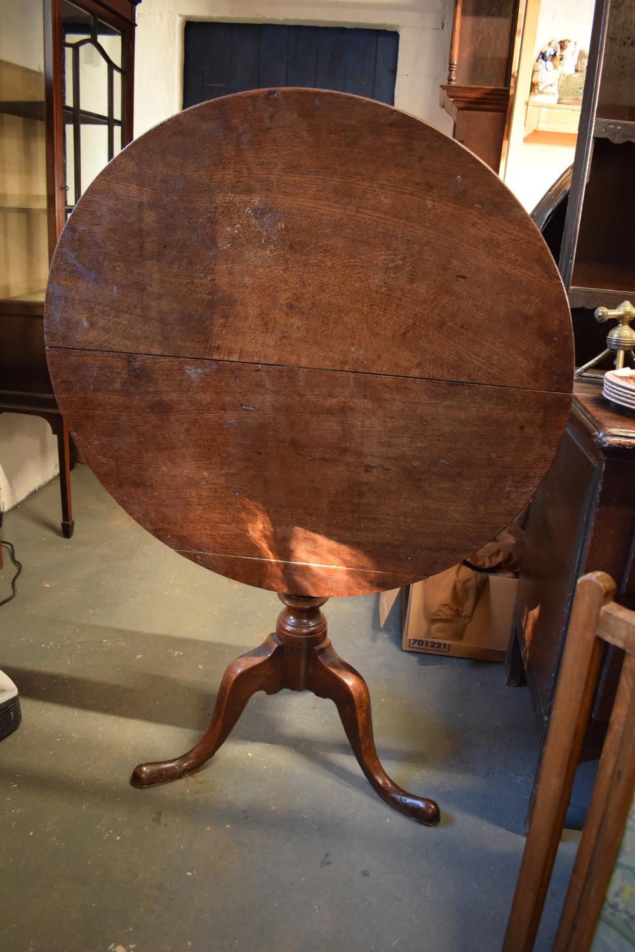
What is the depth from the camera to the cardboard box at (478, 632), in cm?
205.1
